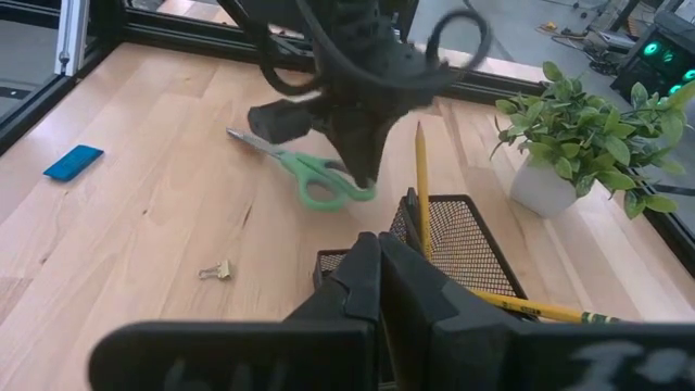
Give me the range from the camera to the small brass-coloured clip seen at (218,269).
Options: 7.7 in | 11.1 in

11.1 in

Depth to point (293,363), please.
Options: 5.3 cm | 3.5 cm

3.5 cm

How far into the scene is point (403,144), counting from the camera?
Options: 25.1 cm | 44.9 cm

44.9 cm

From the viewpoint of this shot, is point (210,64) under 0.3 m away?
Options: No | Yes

No

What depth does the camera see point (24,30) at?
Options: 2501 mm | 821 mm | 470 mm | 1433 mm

470 mm

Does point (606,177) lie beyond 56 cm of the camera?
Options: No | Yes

No

